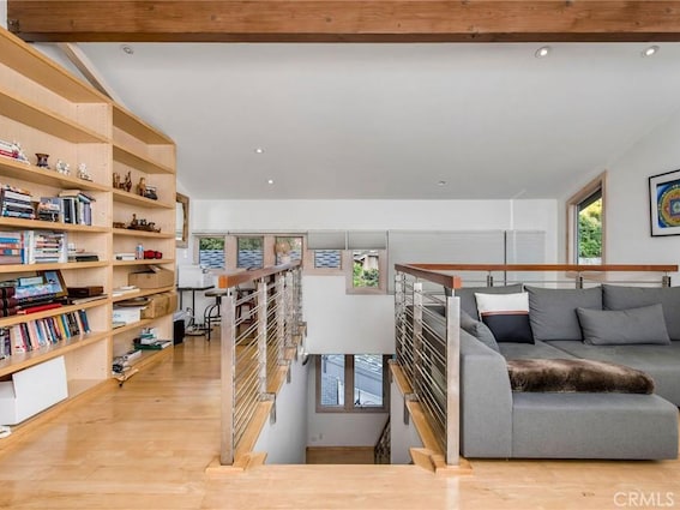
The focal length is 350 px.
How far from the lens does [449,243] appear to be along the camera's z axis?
5529mm

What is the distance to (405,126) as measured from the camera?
374 cm

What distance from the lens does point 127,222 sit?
11.7 feet

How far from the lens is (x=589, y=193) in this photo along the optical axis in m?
5.02

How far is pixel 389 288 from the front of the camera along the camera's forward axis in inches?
206

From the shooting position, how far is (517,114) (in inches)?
140

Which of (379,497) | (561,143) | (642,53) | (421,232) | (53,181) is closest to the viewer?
(379,497)

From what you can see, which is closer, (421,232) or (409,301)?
(409,301)

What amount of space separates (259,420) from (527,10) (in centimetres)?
315

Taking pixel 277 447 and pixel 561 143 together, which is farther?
pixel 561 143

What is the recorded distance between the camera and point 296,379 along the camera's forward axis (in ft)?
12.4

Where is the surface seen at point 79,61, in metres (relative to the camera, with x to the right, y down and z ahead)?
(-2.04, -1.51, 2.74)

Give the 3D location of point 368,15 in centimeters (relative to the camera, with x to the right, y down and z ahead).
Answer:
(19, -161, 237)

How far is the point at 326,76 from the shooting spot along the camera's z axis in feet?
10.1

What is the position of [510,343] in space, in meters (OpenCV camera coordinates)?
(1.42, 0.74, 2.96)

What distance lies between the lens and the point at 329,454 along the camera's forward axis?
5475mm

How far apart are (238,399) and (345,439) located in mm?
3925

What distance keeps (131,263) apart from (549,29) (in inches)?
147

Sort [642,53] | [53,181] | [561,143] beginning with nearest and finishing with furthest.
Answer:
[53,181], [642,53], [561,143]

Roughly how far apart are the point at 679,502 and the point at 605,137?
147 inches

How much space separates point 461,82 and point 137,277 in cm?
356

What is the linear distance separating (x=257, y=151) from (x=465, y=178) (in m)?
2.79

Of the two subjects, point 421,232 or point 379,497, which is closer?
point 379,497
